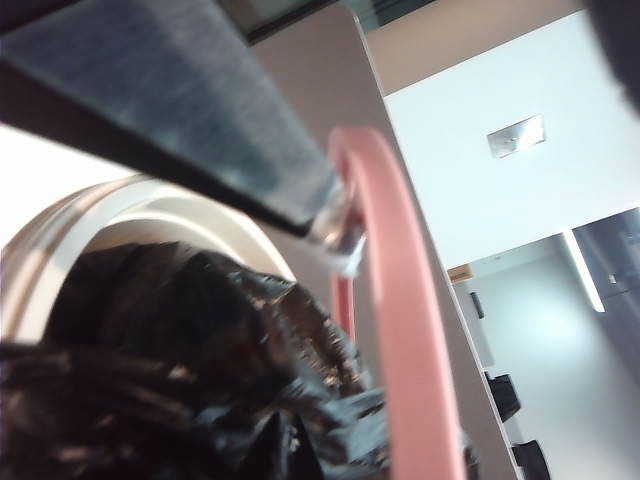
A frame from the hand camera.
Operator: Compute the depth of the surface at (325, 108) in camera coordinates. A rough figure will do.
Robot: 67 centimeters
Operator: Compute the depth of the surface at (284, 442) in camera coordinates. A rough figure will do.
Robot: 9 centimeters
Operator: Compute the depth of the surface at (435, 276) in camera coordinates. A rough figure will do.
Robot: 60 centimeters
